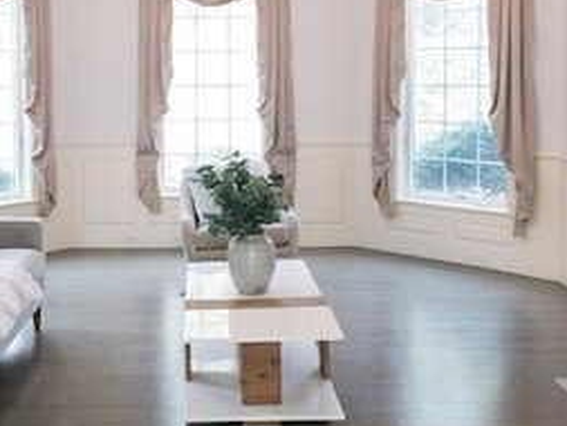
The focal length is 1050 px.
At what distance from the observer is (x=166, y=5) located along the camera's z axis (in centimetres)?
858

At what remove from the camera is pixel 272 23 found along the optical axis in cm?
864

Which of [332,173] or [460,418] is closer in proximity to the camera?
[460,418]

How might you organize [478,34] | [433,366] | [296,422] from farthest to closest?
[478,34] > [433,366] > [296,422]

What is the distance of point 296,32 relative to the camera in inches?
345

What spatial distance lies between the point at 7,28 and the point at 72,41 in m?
0.56

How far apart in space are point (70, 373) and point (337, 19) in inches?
181

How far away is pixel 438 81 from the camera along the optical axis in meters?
8.42

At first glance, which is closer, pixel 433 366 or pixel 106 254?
pixel 433 366

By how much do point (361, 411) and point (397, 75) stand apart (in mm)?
4376

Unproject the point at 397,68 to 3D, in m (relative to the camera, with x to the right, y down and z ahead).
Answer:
(0.92, -1.16, 8.42)

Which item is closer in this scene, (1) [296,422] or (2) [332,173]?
(1) [296,422]

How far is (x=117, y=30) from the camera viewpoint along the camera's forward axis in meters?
8.68

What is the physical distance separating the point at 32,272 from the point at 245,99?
3.56 metres

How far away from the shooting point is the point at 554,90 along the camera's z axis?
7484mm

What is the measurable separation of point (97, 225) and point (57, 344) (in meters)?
3.24

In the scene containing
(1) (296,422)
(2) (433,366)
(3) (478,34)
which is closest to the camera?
(1) (296,422)

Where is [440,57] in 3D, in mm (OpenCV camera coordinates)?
(1250, -1246, 8385)

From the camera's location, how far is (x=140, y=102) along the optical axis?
8.64m

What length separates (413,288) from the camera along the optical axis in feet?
24.0

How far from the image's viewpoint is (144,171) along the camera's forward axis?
870 cm

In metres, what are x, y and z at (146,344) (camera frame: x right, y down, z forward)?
(-0.75, 0.72, 5.73)

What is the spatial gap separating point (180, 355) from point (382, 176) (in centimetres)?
356
